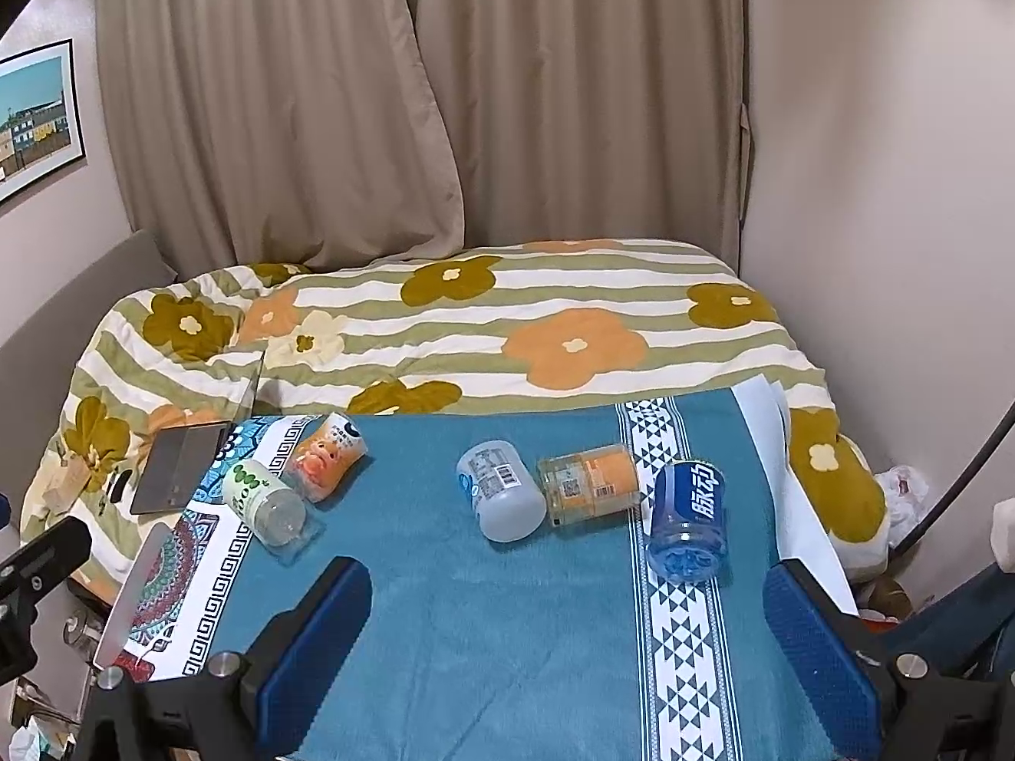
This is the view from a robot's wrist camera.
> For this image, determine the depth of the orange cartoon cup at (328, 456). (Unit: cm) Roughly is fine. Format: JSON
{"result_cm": 43}
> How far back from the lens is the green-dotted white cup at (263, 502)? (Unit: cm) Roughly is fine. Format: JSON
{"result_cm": 37}
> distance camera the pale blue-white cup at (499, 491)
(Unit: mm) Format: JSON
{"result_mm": 377}
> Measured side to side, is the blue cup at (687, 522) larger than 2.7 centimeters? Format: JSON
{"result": true}
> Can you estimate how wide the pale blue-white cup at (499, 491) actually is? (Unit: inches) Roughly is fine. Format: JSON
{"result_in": 2}
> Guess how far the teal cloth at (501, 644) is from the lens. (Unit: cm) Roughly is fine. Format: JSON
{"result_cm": 34}
